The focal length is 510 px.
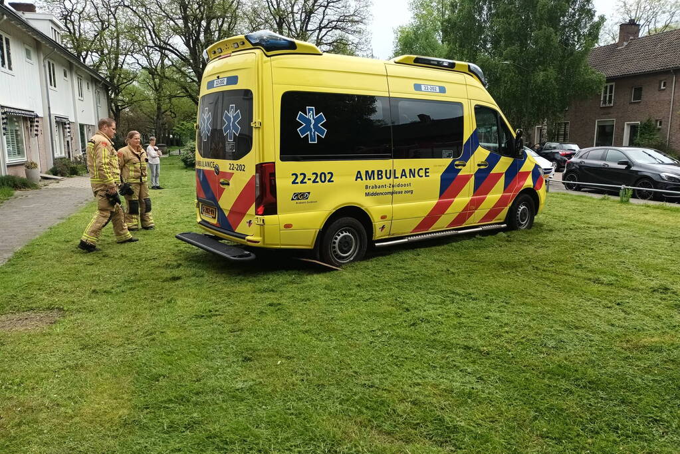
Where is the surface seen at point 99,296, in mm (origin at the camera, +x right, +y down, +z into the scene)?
(-2589, 744, 5477)

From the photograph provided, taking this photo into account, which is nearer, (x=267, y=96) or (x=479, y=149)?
(x=267, y=96)

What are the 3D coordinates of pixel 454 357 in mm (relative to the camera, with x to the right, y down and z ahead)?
(869, 989, 3844)

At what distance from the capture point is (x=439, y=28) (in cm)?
4928

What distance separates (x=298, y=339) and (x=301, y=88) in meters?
2.92

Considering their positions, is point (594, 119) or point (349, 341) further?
point (594, 119)

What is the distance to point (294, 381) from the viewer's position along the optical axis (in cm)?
351

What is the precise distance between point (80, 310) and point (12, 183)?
1340cm

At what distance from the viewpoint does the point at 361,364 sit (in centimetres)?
375

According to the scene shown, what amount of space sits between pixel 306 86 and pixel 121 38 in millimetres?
39504

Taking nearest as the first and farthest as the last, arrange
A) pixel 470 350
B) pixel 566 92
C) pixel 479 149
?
pixel 470 350
pixel 479 149
pixel 566 92

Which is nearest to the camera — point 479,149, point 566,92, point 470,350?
point 470,350

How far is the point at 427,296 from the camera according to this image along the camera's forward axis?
526cm

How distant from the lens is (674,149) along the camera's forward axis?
30484 mm

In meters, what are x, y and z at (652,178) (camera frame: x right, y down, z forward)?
(8.49, -1.32, 13.84)

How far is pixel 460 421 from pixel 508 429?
28cm

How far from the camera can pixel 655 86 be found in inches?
1260

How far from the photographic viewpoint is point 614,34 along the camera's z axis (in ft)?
150

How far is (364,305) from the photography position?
16.5ft

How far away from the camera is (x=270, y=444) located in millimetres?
2832

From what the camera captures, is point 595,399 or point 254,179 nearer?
point 595,399

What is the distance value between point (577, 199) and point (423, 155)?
8.11 m

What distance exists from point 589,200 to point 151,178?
13.7m
